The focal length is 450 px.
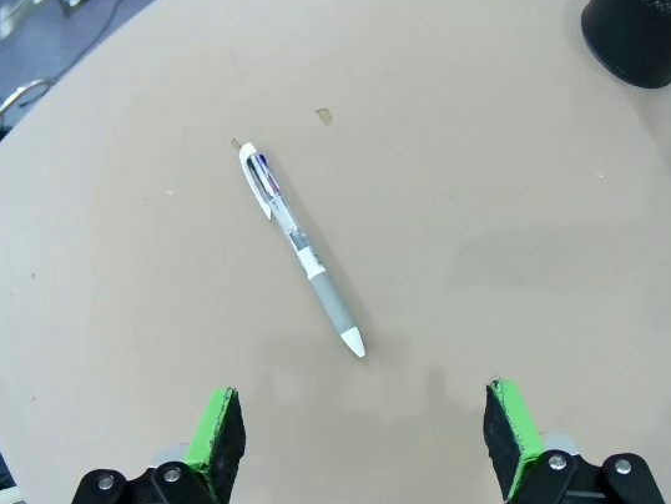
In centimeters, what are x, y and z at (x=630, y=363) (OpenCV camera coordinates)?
(17.0, 6.3, 21.6)

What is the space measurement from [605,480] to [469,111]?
0.726 feet

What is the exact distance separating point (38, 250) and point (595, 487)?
36.2 centimetres

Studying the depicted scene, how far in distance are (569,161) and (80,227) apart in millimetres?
326

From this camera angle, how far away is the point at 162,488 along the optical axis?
0.087 m

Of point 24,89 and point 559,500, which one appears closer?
point 559,500

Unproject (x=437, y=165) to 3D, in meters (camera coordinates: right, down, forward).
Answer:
(0.058, -0.050, 0.252)

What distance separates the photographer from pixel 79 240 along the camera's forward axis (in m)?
0.287

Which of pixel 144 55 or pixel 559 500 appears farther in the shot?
pixel 144 55

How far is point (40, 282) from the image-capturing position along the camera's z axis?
0.289m

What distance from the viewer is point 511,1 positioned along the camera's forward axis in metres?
0.261

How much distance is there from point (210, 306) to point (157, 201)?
0.079 meters

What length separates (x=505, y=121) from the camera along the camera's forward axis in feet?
0.818

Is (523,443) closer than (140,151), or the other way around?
(523,443)

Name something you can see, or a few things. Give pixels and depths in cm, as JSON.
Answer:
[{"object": "white pen", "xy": [299, 243], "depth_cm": 25.0}, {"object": "pen holder", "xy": [661, 21], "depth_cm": 17.4}]

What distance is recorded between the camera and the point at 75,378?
0.272 meters

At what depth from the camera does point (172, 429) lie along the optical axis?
0.836ft

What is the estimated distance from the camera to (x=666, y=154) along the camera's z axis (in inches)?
9.01
